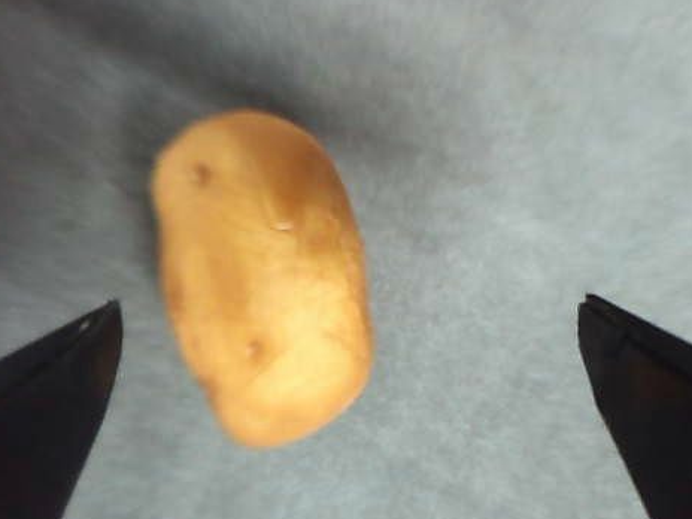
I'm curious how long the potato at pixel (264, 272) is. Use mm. 91 millimeters
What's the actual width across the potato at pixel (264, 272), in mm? 56 millimeters
